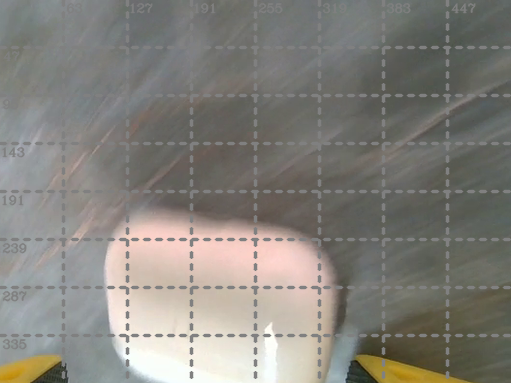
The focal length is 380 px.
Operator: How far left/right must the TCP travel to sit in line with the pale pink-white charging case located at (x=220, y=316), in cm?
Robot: right by 0.3 cm
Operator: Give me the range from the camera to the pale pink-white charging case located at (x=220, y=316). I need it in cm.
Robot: 9.1 cm
